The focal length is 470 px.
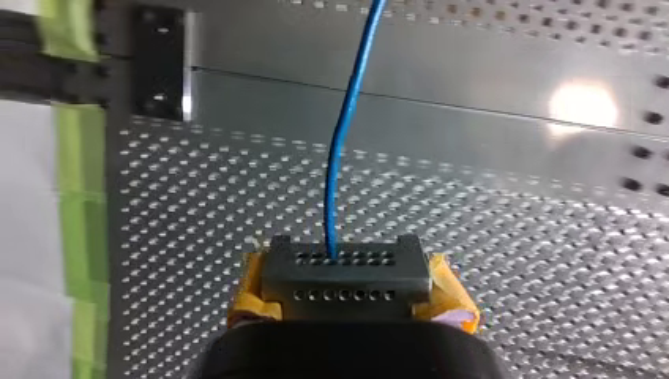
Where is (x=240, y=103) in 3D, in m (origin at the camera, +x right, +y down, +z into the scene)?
(-0.090, -0.094, 0.447)

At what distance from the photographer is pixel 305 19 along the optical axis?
419 mm

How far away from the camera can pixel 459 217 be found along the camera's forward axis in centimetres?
45.8

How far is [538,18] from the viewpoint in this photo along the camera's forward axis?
0.400m

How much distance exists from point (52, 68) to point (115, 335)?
0.292m

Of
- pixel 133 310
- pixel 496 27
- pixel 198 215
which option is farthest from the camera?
pixel 133 310

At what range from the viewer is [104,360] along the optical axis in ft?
1.811

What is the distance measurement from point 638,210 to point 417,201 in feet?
0.656

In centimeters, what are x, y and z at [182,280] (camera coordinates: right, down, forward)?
(-16.6, 8.3, 51.0)

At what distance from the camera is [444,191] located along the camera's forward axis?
453 millimetres

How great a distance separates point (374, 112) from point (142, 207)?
0.256 metres

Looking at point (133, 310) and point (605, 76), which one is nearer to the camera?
point (605, 76)

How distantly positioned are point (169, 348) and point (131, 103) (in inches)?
10.67

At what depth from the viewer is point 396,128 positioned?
43.8cm

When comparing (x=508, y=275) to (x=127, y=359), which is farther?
(x=127, y=359)

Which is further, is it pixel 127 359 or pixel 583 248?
pixel 127 359

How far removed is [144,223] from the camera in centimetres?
49.5

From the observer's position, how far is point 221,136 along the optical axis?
45.9 cm

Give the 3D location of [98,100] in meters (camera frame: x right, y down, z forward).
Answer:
(-0.230, -0.099, 0.460)

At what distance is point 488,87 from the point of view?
0.420 metres

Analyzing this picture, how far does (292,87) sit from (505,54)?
0.621ft

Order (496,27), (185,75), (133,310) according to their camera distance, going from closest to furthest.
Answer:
(496,27) < (185,75) < (133,310)

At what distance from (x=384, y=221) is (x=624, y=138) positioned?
0.737ft
